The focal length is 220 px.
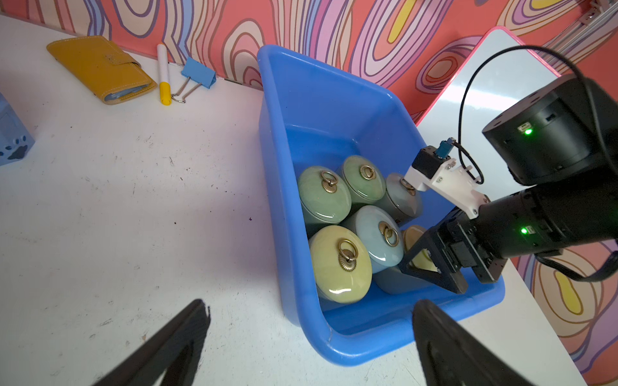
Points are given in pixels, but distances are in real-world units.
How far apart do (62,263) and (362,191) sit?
335mm

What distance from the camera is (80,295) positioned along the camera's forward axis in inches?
7.94

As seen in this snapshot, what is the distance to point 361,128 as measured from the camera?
502 millimetres

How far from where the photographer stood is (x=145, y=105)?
1.077 ft

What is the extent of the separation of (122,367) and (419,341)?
4.11 inches

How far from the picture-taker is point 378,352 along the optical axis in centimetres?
17.1

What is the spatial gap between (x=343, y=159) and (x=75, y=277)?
425 millimetres

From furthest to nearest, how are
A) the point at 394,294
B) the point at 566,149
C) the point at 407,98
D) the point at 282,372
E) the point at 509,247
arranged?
the point at 407,98
the point at 394,294
the point at 282,372
the point at 509,247
the point at 566,149

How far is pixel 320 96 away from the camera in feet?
1.353

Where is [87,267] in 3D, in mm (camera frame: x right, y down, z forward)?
(-216, 68, 213)

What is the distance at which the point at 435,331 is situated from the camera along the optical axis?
79 mm

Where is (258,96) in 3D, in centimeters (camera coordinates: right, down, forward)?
(-10.7, -19.2, 45.6)

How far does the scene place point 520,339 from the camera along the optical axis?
43.8 centimetres

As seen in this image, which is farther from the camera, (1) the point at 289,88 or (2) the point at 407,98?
(2) the point at 407,98

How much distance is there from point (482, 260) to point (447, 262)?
0.031 meters

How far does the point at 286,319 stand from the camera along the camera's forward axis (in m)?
0.268

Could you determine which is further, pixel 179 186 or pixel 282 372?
pixel 179 186

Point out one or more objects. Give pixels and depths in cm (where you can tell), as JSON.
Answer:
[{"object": "tan tea canister", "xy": [412, 238]}, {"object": "blue basket", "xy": [350, 348], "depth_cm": 16.2}]
